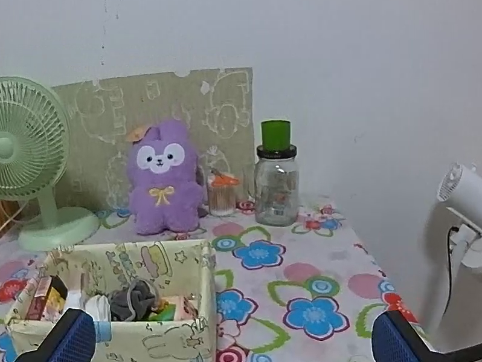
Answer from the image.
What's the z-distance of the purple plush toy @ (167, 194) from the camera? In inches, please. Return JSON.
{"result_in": 25.8}
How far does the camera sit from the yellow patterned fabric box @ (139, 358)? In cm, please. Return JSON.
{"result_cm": 30.5}
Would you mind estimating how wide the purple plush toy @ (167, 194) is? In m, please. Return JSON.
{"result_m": 0.128}
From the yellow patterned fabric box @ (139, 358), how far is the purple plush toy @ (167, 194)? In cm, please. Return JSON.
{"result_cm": 38.8}
